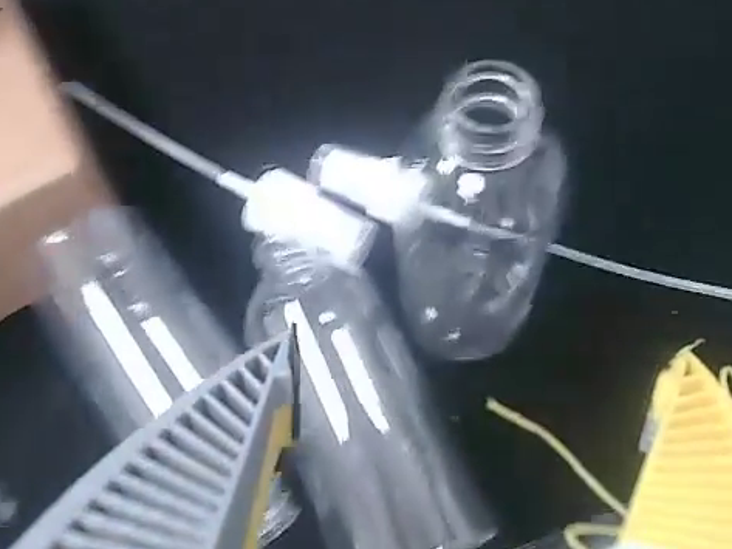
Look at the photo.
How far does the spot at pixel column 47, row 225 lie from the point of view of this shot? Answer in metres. 0.230
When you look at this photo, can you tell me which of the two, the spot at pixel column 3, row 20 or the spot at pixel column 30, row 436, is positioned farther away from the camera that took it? spot at pixel column 3, row 20
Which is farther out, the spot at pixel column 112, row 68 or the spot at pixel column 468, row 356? spot at pixel column 112, row 68
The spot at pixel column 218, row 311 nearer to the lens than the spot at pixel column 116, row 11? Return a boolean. true
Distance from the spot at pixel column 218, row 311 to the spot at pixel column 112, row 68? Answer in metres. 0.145
